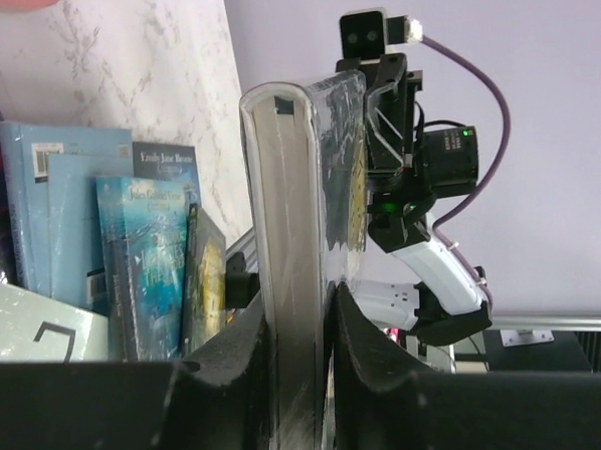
Quick check: how far is the surface at (194, 331) from the surface at (451, 84)? Write numbers in words.
twenty-five inches

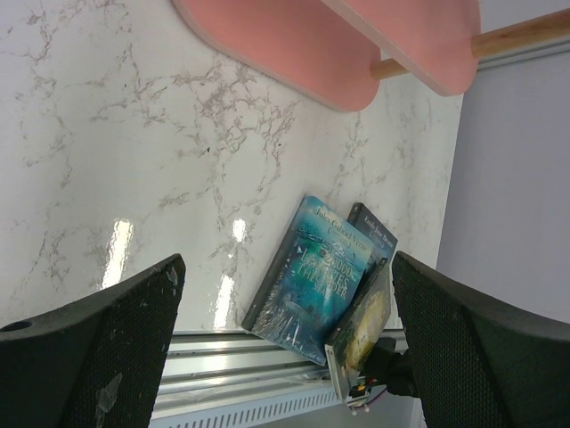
Quick check: how far is the surface at (359, 19) from the surface at (77, 200)? Write numbers in words.
twelve inches

